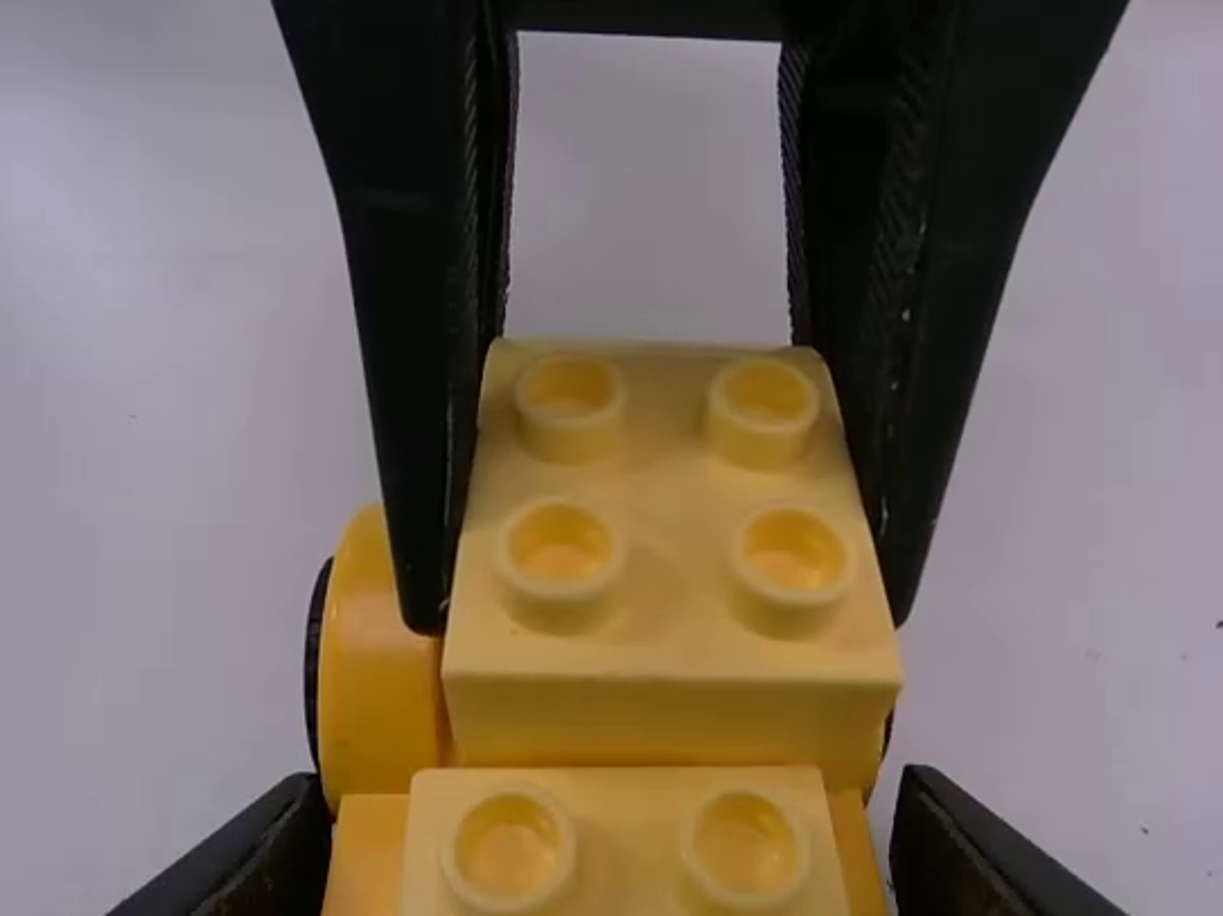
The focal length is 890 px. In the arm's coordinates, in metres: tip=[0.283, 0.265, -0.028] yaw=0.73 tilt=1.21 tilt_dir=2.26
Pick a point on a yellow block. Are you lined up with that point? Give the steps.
Yellow block: pixel (669, 601)
Spot straight below the gripper: (615, 822)
Gap right in the image ≈ 0.001 m
Gap up in the image ≈ 0.003 m
Image right, in the arm's axes = (cos(yaw), sin(yaw)) = (cos(0.73), sin(0.73)) = (0.745, 0.667)
Image up, in the arm's axes = (-sin(yaw), cos(yaw)) = (-0.667, 0.745)
Move = gap right * image right + gap up * image up = 0.001 * (0.745, 0.667) + 0.003 * (-0.667, 0.745) = (-0.001, 0.003) m
Goal = tip + move = (0.283, 0.265) + (-0.001, 0.003) = (0.282, 0.268) m
Distance to move = sqrt((-0.001)^2 + 0.003^2) = 0.003 m
Lined up (within 0.02 m)? 0.003 < 0.02, so yes
